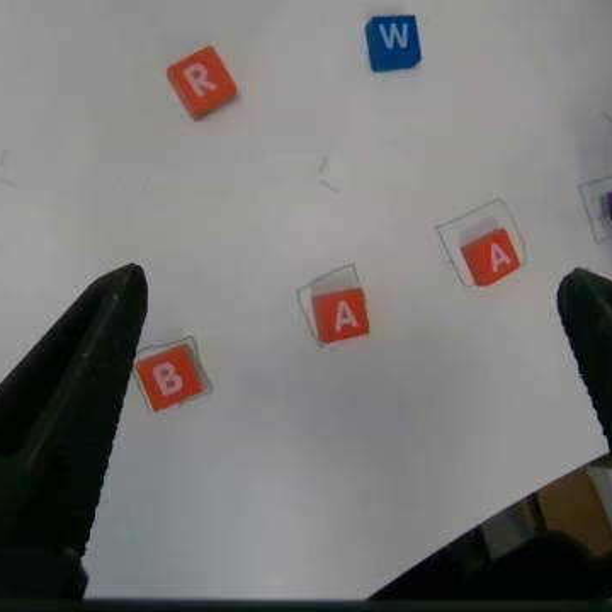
- How wide does the block at 201,79 measure (centimeters)? No need to be exact. Number only.
= 3
- depth of the block at 201,79
Use centimeters. No need to be exact. Number only.
= 31
